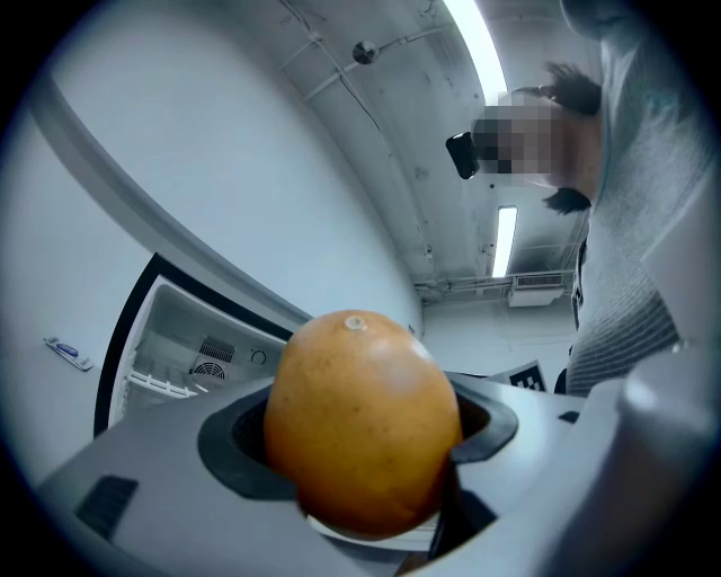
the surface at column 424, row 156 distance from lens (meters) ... 1.53
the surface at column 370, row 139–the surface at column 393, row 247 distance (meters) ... 1.43
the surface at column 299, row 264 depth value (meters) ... 1.08
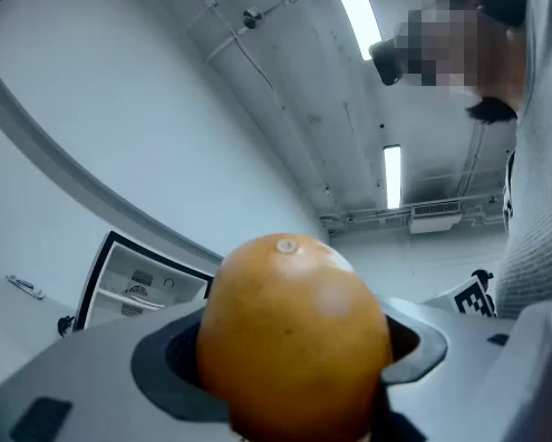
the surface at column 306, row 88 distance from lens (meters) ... 1.62
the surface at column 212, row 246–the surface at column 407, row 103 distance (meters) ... 2.59
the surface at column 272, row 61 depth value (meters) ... 1.42
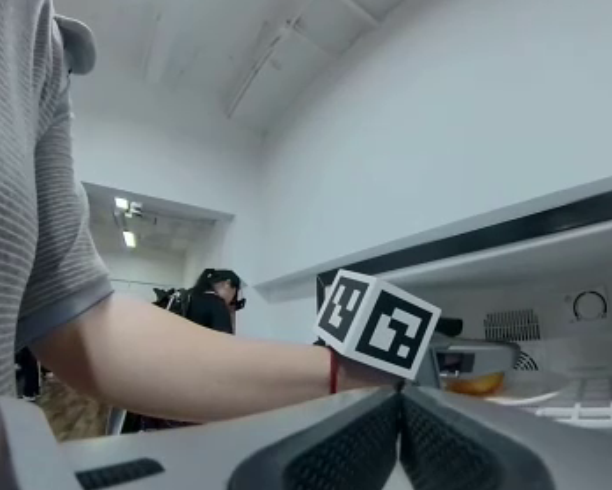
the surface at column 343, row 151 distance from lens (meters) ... 1.54
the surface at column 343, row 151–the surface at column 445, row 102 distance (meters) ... 0.69
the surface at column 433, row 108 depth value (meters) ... 1.00
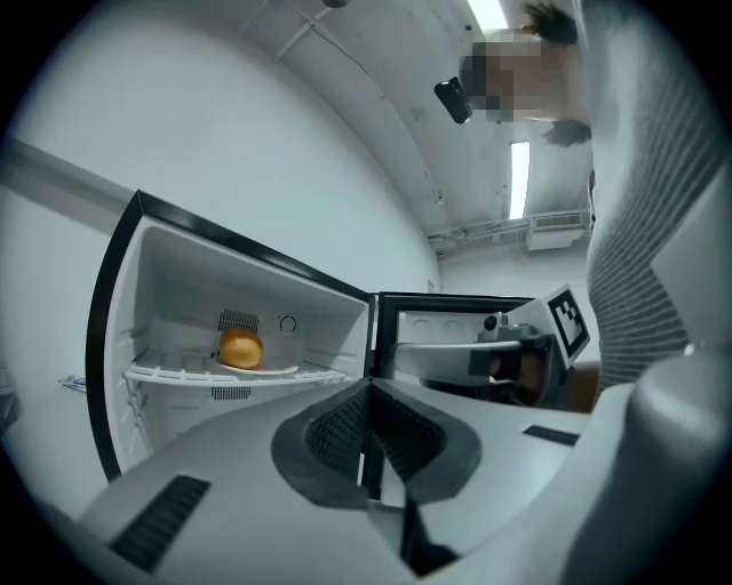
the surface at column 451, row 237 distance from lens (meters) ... 2.74
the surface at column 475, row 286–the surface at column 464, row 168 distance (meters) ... 1.90
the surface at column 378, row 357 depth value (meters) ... 0.32
